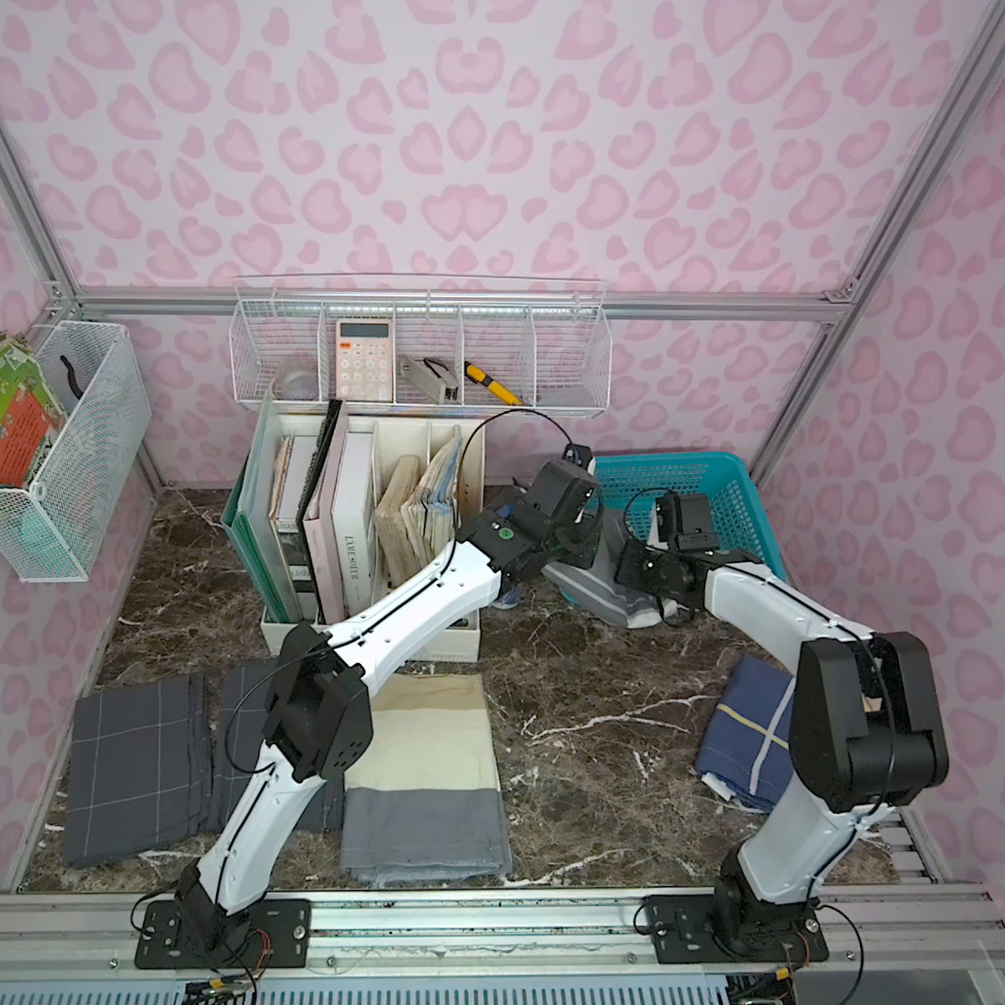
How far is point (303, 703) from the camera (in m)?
0.579
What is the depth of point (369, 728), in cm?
57.2
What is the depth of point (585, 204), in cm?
88.5
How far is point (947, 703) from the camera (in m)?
0.835
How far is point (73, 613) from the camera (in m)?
1.009
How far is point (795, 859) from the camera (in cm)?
58.0
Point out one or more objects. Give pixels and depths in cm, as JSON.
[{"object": "cream and grey folded pillowcase", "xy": [430, 809], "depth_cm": 83.0}, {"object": "grey stapler", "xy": [428, 373], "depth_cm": 100.9}, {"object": "pink calculator", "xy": [365, 369], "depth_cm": 96.6}, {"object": "yellow utility knife", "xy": [497, 389], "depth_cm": 99.6}, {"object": "green red booklet", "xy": [7, 416], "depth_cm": 74.8}, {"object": "green folder", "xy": [246, 523], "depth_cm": 77.2}]
